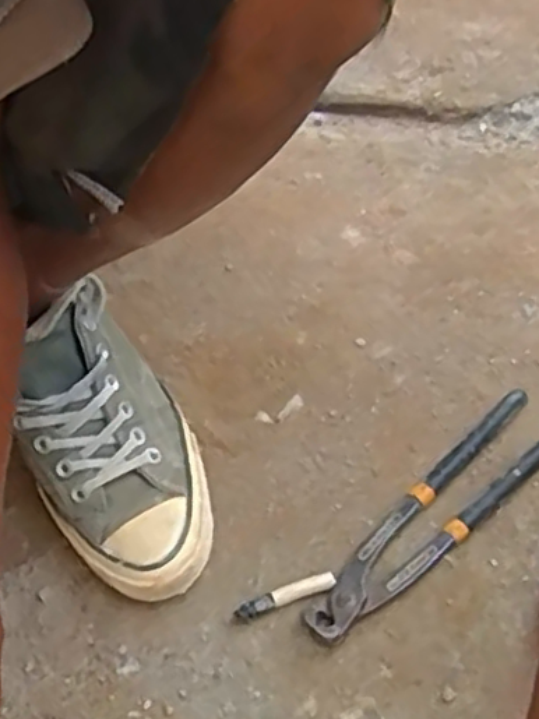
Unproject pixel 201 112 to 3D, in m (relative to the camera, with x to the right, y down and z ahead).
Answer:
(-0.021, -0.076, 0.260)

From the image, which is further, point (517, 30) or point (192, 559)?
point (517, 30)

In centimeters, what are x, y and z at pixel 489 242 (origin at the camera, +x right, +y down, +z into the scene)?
(17.5, -9.3, 66.8)

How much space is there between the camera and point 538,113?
768 mm

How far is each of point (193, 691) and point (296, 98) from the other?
0.364 meters

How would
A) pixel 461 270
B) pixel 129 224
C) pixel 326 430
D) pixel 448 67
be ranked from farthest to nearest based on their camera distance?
pixel 448 67, pixel 461 270, pixel 326 430, pixel 129 224

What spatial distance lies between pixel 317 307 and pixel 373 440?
0.114m

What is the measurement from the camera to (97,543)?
0.495m

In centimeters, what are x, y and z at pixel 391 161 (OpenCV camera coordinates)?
(10.3, -16.7, 70.6)

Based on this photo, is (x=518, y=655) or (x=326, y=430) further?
(x=326, y=430)

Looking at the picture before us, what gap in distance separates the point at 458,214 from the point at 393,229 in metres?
0.058

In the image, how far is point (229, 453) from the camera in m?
0.565

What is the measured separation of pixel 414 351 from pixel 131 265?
225 millimetres

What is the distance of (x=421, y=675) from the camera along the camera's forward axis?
1.644 ft

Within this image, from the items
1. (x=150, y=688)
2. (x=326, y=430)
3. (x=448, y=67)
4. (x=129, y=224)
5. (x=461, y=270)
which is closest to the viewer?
(x=129, y=224)

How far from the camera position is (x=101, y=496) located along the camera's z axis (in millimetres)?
499

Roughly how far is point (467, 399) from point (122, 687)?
0.999 feet

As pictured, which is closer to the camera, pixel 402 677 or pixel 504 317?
pixel 402 677

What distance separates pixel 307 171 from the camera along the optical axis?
0.703 m

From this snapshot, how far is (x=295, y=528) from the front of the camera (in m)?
0.540

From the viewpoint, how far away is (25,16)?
0.746 ft

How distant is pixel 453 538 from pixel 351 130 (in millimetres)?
384

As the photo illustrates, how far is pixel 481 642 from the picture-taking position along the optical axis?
1.681ft
